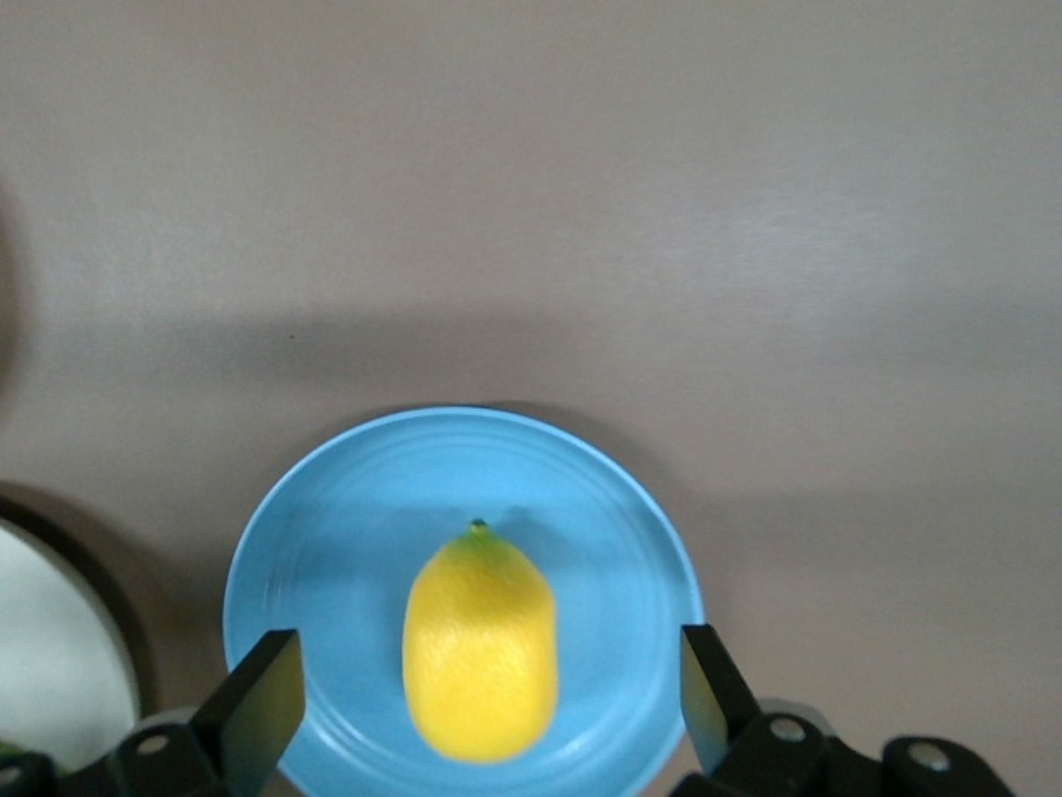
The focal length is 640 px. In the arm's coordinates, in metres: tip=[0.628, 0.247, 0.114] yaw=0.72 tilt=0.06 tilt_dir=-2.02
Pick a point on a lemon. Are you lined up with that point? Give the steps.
Lemon: at (482, 613)
Going straight down, the gripper lands at: (521, 506)
Error right in the picture ≈ -0.011 m
Error up in the picture ≈ -0.023 m
Picture right, in the arm's axes = (cos(yaw), sin(yaw)) = (cos(0.72), sin(0.72)) = (0.752, 0.659)
Picture up, in the arm's axes = (-sin(yaw), cos(yaw)) = (-0.659, 0.752)
Move = error right × picture right + error up × picture up = -0.011 × (0.752, 0.659) + (-0.023) × (-0.659, 0.752) = (0.007, -0.025) m
New position = tip + move = (0.628, 0.247) + (0.007, -0.025) = (0.635, 0.222) m
Distance to move = √(0.007² + (-0.025)²) = 0.026 m
Lined up (within 0.02 m)? 0.026 ≥ 0.02, so no
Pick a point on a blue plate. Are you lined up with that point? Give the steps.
Blue plate: at (337, 540)
Going straight down, the gripper lands at: (521, 506)
Error right in the picture ≈ -0.077 m
Error up in the picture ≈ -0.014 m
Picture right, in the arm's axes = (cos(yaw), sin(yaw)) = (cos(0.72), sin(0.72)) = (0.752, 0.659)
Picture up, in the arm's axes = (-sin(yaw), cos(yaw)) = (-0.659, 0.752)
Move = error right × picture right + error up × picture up = -0.077 × (0.752, 0.659) + (-0.014) × (-0.659, 0.752) = (-0.049, -0.061) m
New position = tip + move = (0.628, 0.247) + (-0.049, -0.061) = (0.579, 0.186) m
Distance to move = √((-0.049)² + (-0.061)²) = 0.078 m
Lined up (within 0.02 m)? 0.078 ≥ 0.02, so no
